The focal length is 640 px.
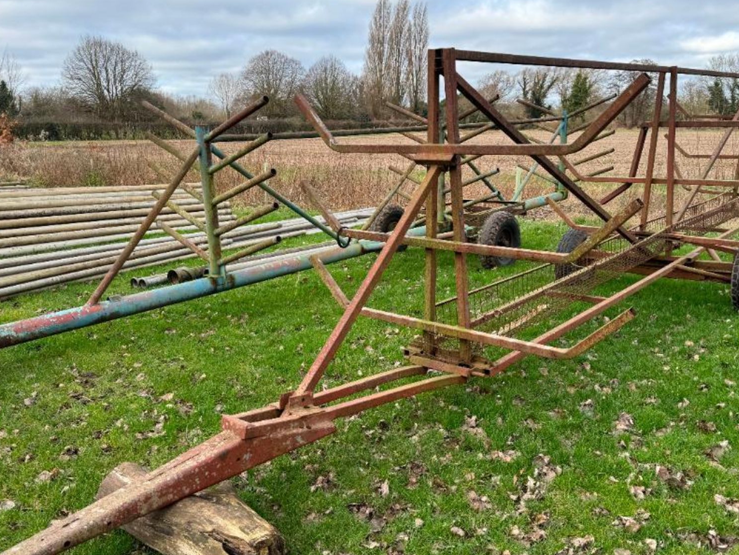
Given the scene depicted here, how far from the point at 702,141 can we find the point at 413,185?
14367 millimetres

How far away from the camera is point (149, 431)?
16.5 ft

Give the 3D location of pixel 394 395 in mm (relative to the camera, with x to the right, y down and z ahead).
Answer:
(172, 795, 4271)

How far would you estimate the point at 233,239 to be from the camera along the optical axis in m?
10.8

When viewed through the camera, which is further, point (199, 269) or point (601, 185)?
point (601, 185)

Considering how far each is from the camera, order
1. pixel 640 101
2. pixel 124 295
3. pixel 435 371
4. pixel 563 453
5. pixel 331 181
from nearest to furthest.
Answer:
pixel 563 453 < pixel 435 371 < pixel 124 295 < pixel 640 101 < pixel 331 181

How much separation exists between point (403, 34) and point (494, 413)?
1566 inches

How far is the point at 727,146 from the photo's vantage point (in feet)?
71.5

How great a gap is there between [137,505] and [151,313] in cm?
492

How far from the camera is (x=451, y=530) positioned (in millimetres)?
3731

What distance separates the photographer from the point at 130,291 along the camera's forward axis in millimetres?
8880

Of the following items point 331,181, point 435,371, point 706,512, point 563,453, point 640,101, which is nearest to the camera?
point 706,512

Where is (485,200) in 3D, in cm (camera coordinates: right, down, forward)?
(181, -118, 978)

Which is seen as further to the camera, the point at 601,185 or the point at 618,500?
the point at 601,185

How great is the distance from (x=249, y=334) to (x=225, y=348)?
0.42 meters

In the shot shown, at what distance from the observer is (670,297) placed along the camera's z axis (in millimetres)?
7529

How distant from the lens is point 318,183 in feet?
54.6

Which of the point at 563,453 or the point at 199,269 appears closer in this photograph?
the point at 563,453

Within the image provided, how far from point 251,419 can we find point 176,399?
2055mm

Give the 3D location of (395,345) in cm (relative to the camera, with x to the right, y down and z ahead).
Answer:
(27, 69, 646)

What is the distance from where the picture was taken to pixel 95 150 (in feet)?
69.8

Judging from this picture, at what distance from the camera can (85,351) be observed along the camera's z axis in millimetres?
6585

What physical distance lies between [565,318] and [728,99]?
42.1 ft
